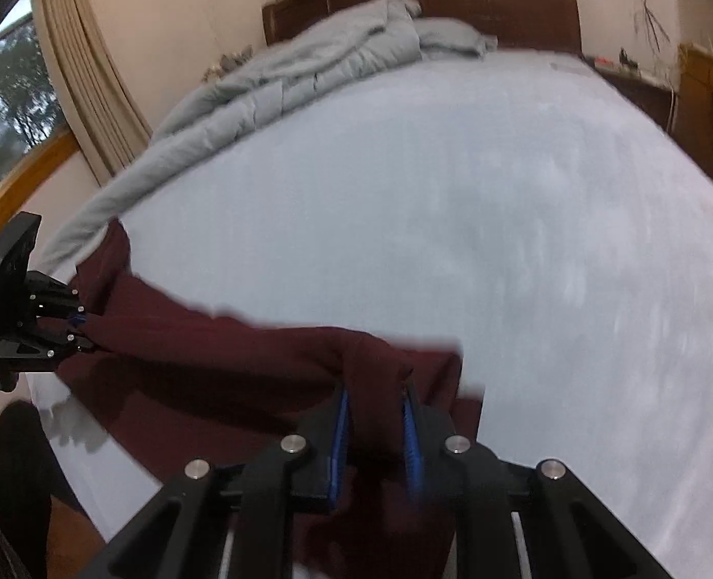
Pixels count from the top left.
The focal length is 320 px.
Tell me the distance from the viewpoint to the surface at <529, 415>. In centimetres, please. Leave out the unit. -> 15.7
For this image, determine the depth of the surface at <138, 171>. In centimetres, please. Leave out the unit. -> 74.7
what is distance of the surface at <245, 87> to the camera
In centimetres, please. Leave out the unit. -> 92.3
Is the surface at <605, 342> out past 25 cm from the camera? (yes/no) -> No.
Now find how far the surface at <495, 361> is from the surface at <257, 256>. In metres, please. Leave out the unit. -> 0.287
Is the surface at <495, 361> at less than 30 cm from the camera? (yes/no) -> Yes.
